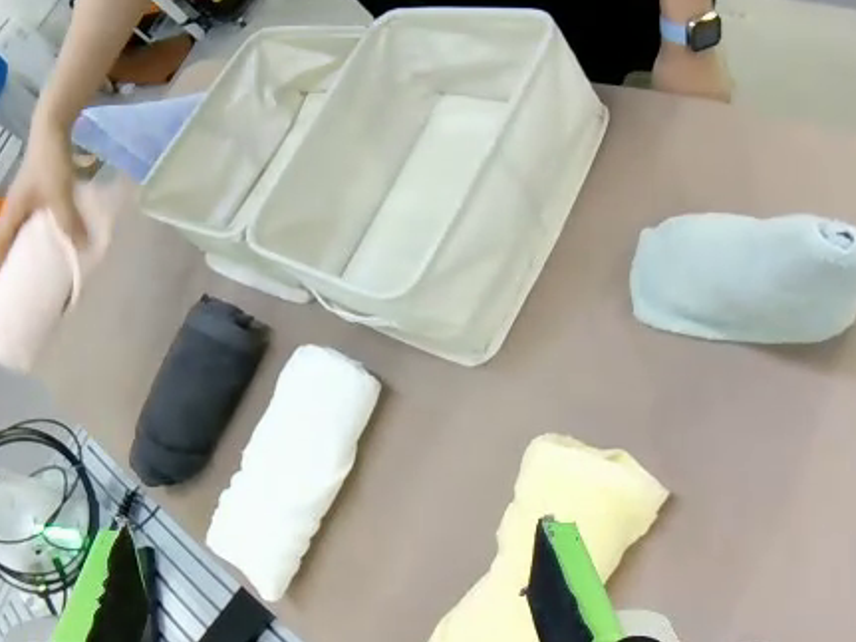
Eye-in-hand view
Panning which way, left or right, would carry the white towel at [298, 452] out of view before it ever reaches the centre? right
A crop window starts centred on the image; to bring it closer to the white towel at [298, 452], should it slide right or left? left
